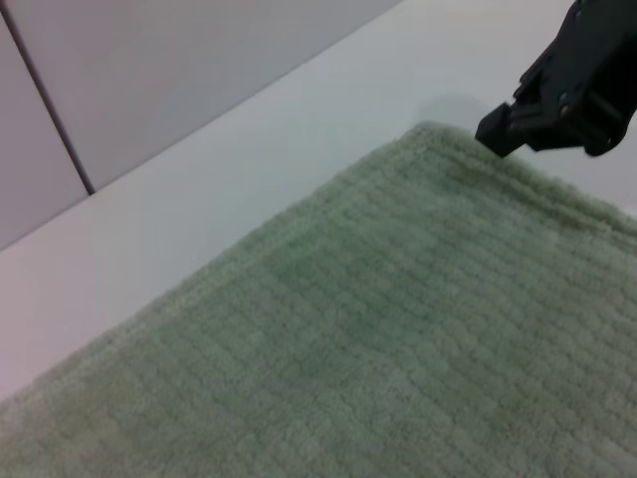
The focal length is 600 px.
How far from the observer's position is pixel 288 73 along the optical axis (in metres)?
0.450

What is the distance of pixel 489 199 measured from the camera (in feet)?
1.087

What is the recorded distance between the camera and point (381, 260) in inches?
12.16

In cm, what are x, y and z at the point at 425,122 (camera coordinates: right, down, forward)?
(6.9, -7.3, 37.1)

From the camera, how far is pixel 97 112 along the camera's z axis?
1.159ft

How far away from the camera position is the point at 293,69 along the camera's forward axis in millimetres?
452

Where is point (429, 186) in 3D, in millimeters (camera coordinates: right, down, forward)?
(66, -31, 341)

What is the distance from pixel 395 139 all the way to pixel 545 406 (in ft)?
0.591

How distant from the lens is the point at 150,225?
0.350 meters

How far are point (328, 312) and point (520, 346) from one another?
8.7 cm

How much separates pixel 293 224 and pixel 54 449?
0.514ft

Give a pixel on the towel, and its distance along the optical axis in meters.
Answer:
[398,339], 0.277 meters

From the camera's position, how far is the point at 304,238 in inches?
12.74

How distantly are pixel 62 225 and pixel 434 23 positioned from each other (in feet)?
1.035

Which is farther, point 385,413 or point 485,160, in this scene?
point 485,160

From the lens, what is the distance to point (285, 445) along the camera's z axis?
246 millimetres

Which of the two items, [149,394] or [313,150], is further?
[313,150]

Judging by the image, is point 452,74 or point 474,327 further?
point 452,74
